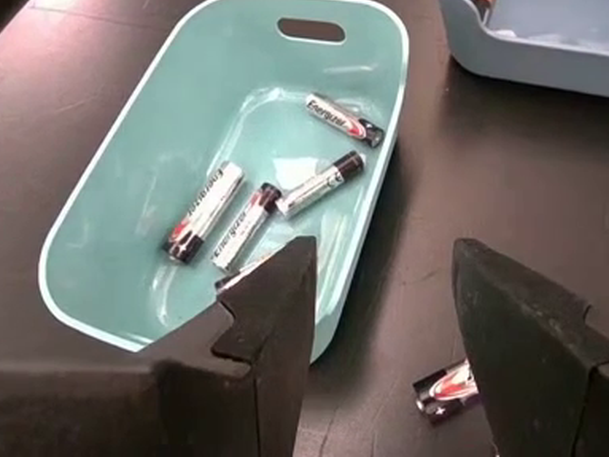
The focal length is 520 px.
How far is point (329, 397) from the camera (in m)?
0.19
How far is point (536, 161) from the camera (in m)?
0.23
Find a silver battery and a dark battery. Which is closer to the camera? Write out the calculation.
Silver battery: pixel (339, 172), depth: about 22.6 cm
Dark battery: pixel (446, 390), depth: about 17.9 cm
Comparison: 17.9 < 22.6
Answer: dark battery
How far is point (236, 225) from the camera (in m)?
0.22
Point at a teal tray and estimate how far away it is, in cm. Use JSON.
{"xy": [215, 107], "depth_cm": 24.6}
